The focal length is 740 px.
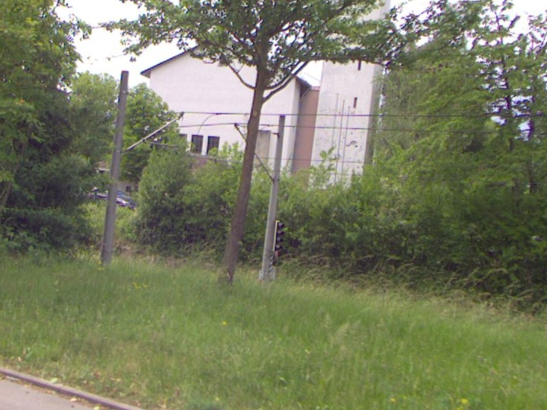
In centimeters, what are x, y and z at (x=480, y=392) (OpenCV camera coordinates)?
(157, 140, 600)

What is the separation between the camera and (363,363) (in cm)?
554

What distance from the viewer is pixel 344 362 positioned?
6.10m

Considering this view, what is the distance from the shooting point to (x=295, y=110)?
67.5 meters

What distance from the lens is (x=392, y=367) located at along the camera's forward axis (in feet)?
20.8

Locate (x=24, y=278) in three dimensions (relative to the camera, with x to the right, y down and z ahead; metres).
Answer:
(-3.44, 0.98, 9.83)

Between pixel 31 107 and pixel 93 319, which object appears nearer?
pixel 93 319

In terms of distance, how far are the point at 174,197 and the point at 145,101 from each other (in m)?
22.3

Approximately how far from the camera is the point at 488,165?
2776 cm

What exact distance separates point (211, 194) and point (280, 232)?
328 inches

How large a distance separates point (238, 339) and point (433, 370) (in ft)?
5.70

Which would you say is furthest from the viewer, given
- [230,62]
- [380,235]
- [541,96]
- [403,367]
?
[380,235]

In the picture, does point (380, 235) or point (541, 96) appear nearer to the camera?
point (541, 96)

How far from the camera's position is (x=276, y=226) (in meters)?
28.6

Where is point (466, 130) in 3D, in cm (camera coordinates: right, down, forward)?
(697, -266, 2870)

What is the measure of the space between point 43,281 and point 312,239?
2496 cm

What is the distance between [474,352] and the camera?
7518 mm

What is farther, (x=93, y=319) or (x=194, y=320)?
(x=194, y=320)

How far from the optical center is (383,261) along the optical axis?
103 feet

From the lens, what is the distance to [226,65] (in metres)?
10.9

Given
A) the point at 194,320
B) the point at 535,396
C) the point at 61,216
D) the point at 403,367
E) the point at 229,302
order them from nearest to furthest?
the point at 535,396 < the point at 403,367 < the point at 194,320 < the point at 229,302 < the point at 61,216

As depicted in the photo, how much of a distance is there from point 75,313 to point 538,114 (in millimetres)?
24024

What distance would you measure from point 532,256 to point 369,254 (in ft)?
21.0
